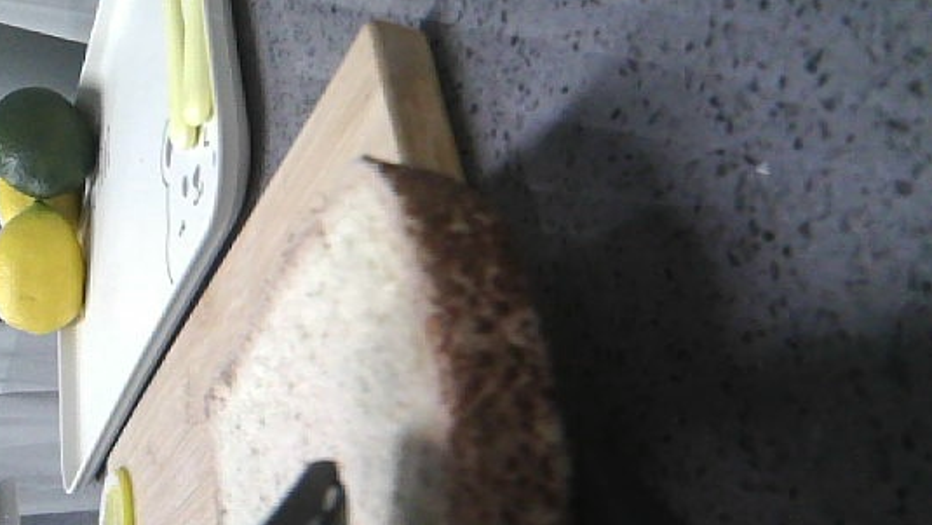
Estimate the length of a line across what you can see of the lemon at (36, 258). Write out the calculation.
Actual span ≈ 8.9 cm
Edge pixels: (36, 203), (36, 334)
Span in the image = 334 − 203 = 131 px
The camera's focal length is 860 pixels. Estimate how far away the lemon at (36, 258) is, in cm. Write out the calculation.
Distance = focal length × actual span / span in the image = 860 × 8.9 / 131 = 58.4 cm
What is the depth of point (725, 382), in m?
0.131
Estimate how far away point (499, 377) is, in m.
0.102
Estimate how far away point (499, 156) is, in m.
0.186
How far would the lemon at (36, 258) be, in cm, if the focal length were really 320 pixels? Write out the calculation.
Distance = focal length × actual span / span in the image = 320 × 8.9 / 131 = 21.7 cm
